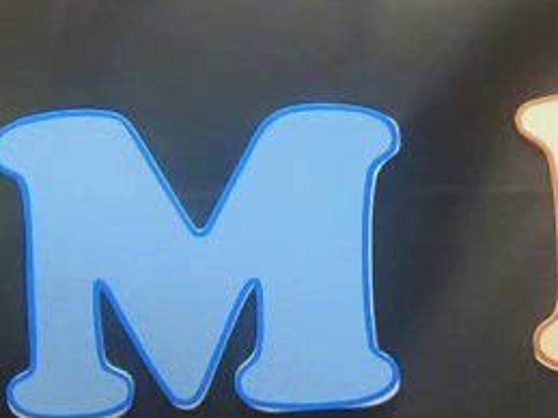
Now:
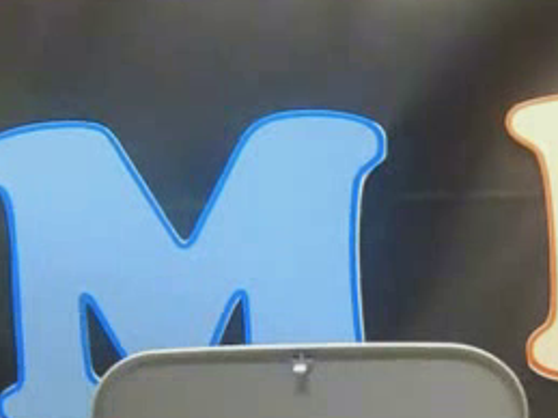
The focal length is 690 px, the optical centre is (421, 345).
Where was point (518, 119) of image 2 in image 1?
[527, 116]
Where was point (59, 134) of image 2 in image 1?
[76, 123]
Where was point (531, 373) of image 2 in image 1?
[536, 365]
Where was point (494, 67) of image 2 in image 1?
[504, 65]
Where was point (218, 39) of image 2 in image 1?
[235, 33]
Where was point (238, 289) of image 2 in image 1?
[251, 278]
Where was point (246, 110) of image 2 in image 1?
[262, 103]
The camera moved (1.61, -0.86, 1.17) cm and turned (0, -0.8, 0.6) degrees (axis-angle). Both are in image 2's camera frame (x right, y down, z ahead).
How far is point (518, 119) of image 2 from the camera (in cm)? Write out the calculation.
Match in image 1: (527, 116)
Lens distortion: too large to triangulate
Depth by eye ≈ 60.4 cm
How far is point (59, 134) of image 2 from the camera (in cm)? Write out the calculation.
Match in image 1: (76, 123)
Lens distortion: too large to triangulate
Depth by eye ≈ 51.3 cm
